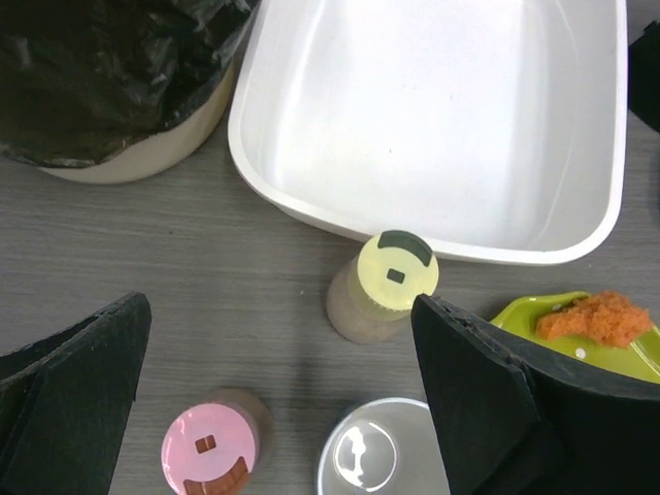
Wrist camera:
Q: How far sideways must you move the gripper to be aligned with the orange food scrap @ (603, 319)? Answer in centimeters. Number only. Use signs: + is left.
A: -21.7
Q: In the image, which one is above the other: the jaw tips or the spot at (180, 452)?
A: the jaw tips
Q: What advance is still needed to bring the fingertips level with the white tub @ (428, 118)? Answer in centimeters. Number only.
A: 26.7
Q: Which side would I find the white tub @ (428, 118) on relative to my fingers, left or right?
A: right
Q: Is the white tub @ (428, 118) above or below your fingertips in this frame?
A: above
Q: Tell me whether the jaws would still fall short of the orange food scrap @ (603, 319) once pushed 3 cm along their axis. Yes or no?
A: yes
